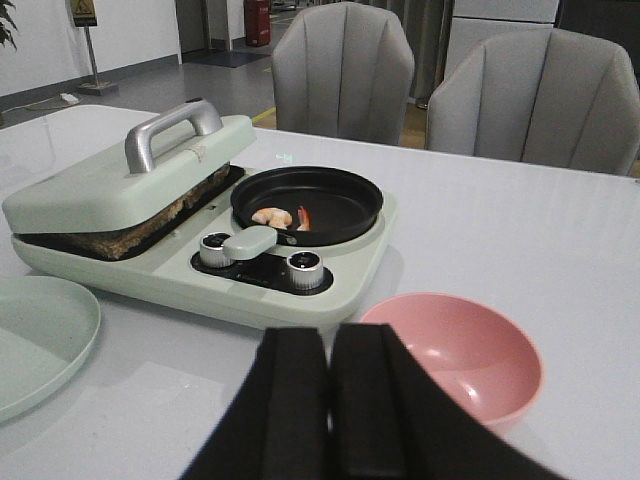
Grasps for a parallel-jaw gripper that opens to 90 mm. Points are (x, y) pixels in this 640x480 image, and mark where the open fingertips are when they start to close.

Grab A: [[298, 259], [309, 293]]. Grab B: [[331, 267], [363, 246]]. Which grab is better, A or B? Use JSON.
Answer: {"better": "A", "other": "misses"}

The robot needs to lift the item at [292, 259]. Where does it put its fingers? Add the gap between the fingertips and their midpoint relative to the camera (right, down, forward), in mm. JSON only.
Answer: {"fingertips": [[286, 288], [329, 269]], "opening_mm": 47, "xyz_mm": [-8, 42, 416]}

